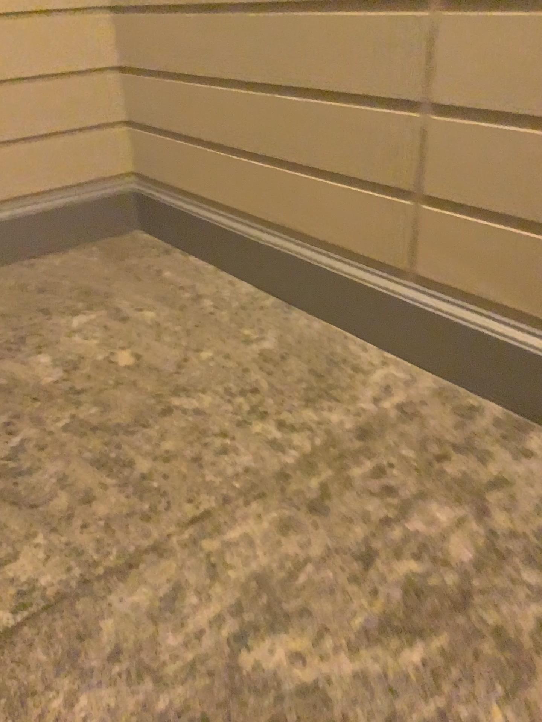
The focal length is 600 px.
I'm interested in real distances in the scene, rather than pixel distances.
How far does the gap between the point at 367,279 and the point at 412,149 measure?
547mm

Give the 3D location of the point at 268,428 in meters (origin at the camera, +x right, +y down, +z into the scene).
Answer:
(-0.01, 0.26, 2.06)

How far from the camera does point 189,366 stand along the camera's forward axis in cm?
242

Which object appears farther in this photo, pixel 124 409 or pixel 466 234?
pixel 124 409

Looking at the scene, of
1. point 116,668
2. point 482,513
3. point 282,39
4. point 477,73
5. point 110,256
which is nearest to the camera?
point 116,668

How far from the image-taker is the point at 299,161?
8.44 feet

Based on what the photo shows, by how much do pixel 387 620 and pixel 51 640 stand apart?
2.59 feet

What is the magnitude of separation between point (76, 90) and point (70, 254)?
36.4 inches

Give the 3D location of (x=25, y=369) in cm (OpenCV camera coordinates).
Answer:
(-99, 7, 245)

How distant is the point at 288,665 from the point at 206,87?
2521 millimetres

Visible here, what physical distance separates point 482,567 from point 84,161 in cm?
316

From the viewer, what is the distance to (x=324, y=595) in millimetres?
1487

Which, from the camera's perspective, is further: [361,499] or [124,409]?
[124,409]

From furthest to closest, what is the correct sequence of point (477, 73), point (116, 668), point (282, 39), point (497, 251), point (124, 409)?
point (282, 39) → point (124, 409) → point (497, 251) → point (477, 73) → point (116, 668)

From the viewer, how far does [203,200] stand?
10.6 feet

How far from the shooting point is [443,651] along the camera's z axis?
1347 millimetres

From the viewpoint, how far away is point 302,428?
2.06 meters

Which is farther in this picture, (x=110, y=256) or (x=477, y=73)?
(x=110, y=256)

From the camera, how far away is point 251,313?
110 inches

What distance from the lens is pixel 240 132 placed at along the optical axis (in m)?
2.81

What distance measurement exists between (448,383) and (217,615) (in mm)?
1243

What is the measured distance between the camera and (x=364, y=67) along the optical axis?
2121 mm

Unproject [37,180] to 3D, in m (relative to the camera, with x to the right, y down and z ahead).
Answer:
(-1.35, -1.00, 3.49)
